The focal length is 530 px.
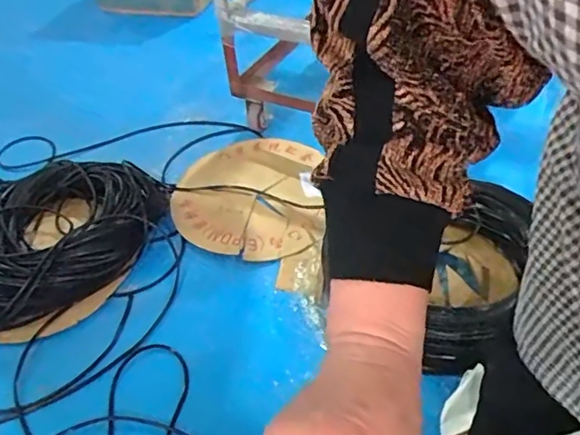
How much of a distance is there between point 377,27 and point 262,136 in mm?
1336

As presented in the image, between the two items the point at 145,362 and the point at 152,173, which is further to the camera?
the point at 152,173

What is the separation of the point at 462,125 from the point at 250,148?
125.1cm

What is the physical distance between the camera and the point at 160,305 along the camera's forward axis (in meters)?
1.17

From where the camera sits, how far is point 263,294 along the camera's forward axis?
46.61 inches

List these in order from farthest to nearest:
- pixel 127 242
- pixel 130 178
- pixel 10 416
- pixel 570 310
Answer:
1. pixel 130 178
2. pixel 127 242
3. pixel 10 416
4. pixel 570 310

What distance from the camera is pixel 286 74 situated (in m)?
1.94

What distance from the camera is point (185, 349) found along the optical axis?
109.2 centimetres

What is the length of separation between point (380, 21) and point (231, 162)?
125.8 cm

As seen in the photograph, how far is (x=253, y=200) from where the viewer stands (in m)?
1.39

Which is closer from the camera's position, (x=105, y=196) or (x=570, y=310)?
(x=570, y=310)

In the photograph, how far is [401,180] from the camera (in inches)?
11.81

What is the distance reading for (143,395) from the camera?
102.0 cm

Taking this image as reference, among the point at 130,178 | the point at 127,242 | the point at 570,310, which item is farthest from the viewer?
the point at 130,178

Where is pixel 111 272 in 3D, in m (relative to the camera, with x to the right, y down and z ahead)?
(-0.419, 0.130, 1.212)

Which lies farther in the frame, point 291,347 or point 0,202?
point 0,202

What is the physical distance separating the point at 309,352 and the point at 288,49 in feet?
3.44

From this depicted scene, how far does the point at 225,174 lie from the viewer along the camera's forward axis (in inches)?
58.09

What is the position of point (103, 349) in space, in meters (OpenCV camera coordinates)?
(-0.399, 0.282, 1.106)

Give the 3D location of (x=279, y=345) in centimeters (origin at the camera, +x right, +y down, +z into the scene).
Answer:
(-2.3, 26.8, 110.4)

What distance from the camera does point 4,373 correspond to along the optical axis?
107.1cm

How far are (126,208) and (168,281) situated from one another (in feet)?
0.72

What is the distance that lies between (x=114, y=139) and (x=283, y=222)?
27.77 inches
